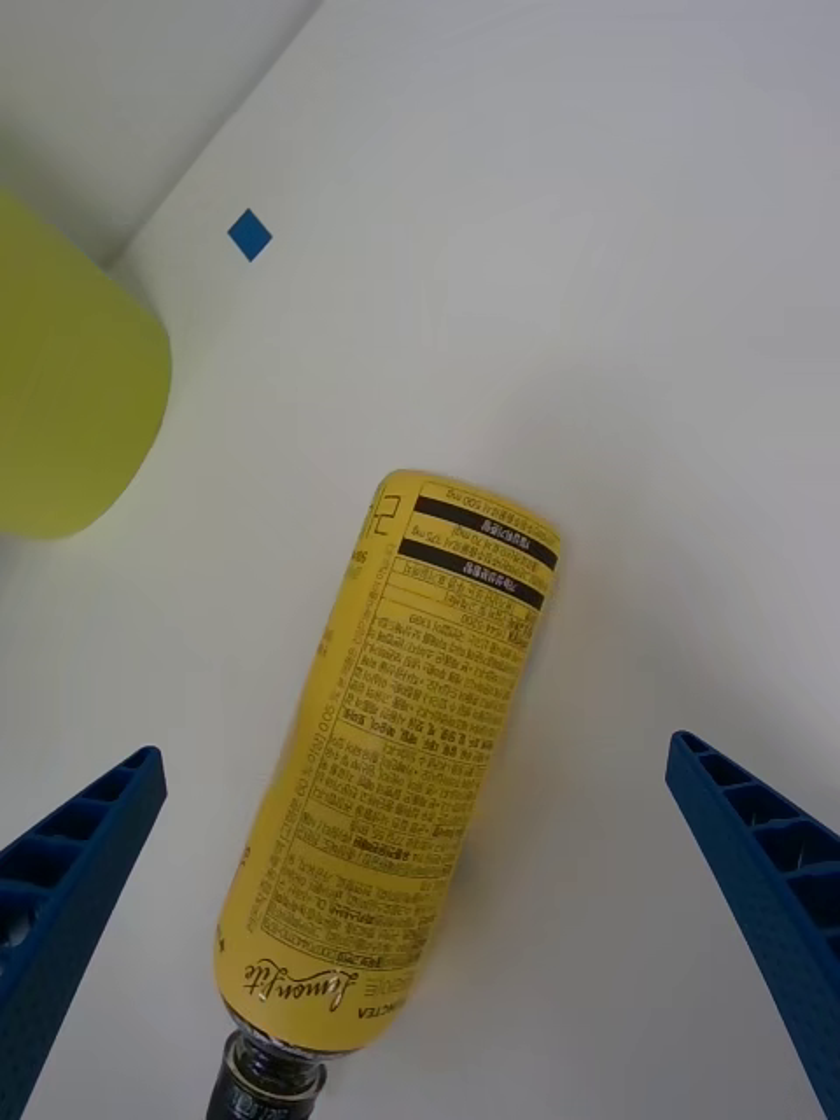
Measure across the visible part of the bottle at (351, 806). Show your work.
Actual size ≈ 5.8 cm
Endpoints: (274, 778), (459, 846)
Apparent size = √((459 - 274)² + (846 - 778)²) = 197 px
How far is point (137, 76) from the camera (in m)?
0.40
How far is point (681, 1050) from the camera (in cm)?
18.5
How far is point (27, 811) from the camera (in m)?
0.35
